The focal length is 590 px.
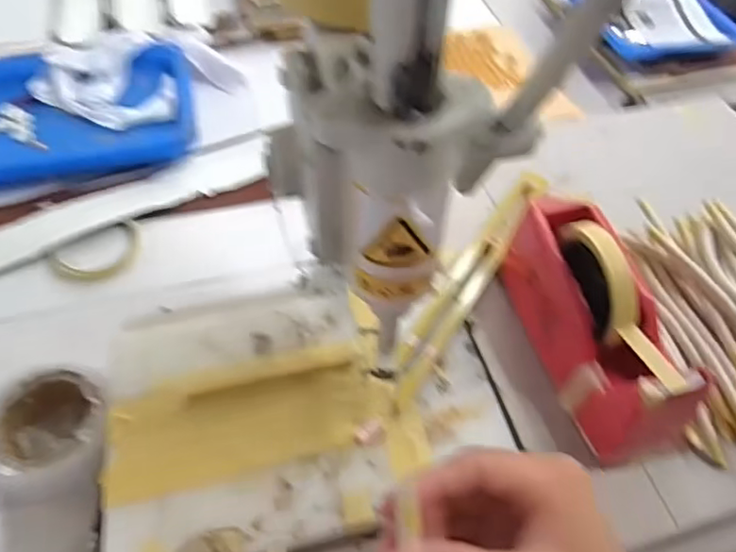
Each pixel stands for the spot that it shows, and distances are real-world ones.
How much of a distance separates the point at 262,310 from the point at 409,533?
0.31 m

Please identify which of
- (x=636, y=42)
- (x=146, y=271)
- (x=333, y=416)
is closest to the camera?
(x=333, y=416)

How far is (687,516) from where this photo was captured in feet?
1.36

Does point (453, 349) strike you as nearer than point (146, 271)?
Yes

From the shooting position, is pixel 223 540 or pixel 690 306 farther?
pixel 690 306

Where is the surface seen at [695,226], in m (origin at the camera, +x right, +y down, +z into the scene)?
(0.305, -0.046, 0.539)

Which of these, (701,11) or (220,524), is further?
(701,11)

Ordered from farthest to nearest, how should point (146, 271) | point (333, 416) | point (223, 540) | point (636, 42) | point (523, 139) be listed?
point (636, 42), point (146, 271), point (333, 416), point (223, 540), point (523, 139)

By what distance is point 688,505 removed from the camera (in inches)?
16.48

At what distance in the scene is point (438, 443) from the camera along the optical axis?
45.4 cm

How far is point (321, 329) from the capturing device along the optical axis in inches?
20.17

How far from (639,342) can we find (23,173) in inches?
26.00

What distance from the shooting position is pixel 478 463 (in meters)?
0.26

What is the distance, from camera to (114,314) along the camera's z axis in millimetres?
597

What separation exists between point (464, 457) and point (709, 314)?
32.2cm

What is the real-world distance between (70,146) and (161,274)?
0.21m

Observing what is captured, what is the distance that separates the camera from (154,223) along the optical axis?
0.65 m

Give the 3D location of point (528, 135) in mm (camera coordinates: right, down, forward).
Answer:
(98, -85, 354)

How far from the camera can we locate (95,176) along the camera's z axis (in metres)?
0.69

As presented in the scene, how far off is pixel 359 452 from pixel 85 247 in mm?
379

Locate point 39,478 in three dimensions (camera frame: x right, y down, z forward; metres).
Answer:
(-0.243, 0.150, 0.452)

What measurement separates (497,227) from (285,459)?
28.8 cm

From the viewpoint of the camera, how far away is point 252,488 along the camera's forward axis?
43.1 cm
